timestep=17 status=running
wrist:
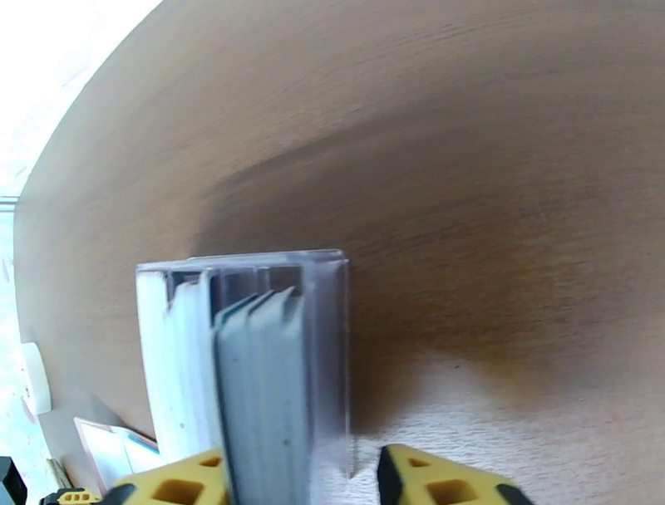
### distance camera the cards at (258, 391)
About 64 mm.

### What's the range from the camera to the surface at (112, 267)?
I'd say 231 mm.

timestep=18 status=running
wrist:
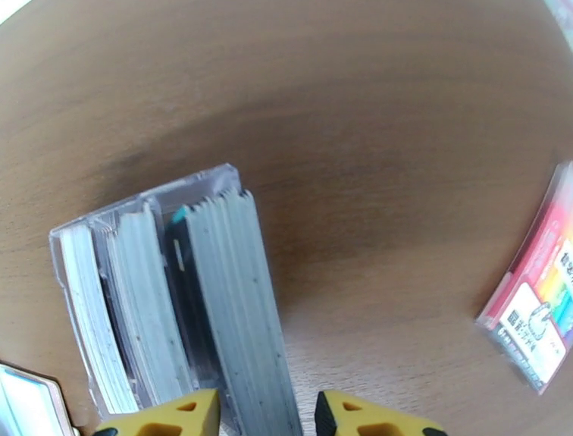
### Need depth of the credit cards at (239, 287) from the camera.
About 87 mm.

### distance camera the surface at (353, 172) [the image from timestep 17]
It's 136 mm away.

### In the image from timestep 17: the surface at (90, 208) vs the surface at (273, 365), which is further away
The farther one is the surface at (90, 208).

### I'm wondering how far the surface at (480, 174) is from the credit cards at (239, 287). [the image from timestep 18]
Close to 160 mm.

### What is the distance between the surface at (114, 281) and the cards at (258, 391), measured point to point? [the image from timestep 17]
It comes to 224 mm.

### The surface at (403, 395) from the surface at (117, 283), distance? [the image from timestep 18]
Estimated: 170 mm.

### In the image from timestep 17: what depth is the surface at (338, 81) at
Looks like 136 mm.

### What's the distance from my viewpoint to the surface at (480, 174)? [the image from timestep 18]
Approximately 166 mm.

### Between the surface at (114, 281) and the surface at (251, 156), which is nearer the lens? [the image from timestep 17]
I'd say the surface at (251, 156).

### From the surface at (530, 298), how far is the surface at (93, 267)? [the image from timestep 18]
~236 mm

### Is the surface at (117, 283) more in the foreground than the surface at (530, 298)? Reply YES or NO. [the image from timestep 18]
YES

